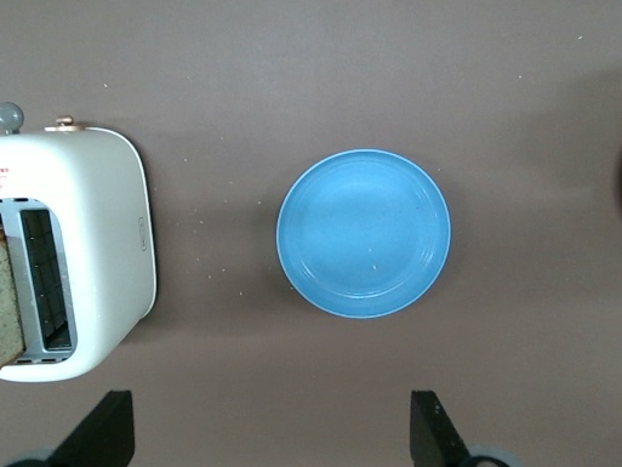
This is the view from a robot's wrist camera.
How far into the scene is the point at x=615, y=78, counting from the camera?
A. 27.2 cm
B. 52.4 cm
B.
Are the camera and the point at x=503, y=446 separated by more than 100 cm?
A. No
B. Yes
A.
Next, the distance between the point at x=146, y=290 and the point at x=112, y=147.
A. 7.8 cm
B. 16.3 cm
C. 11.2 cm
B.
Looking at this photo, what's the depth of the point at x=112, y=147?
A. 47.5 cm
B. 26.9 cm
A.
